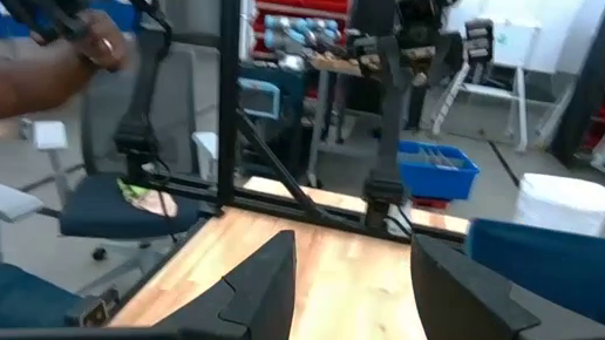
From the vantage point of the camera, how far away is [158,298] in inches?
24.42

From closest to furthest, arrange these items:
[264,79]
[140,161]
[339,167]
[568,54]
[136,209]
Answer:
[140,161]
[136,209]
[264,79]
[339,167]
[568,54]

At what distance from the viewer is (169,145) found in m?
1.69

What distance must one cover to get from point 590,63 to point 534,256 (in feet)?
15.71

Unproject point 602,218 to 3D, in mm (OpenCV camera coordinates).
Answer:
(1455, 236, 1761)

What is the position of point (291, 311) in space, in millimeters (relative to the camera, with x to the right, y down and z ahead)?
(-3, 36, 97)

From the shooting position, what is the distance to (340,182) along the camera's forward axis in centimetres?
292.4

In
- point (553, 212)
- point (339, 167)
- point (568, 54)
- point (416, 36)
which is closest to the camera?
point (416, 36)

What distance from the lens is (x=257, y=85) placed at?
257.2 cm

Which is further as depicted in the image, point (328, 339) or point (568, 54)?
point (568, 54)

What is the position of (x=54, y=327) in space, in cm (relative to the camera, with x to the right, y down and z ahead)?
(-50.2, 32.0, 77.3)

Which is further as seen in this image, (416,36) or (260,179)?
(260,179)

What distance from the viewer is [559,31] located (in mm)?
4254

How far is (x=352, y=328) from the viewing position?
0.60 metres

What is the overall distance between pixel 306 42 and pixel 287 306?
275.2 centimetres

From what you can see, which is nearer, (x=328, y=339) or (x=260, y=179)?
(x=328, y=339)

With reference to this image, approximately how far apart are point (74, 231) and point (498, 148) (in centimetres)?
429.8

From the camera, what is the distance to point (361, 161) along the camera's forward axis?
326.5 centimetres

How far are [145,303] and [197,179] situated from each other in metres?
0.42

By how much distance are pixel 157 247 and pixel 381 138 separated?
1357mm

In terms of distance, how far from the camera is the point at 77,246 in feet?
6.54

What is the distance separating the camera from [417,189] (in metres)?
2.20

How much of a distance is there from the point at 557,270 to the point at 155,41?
35.74 inches
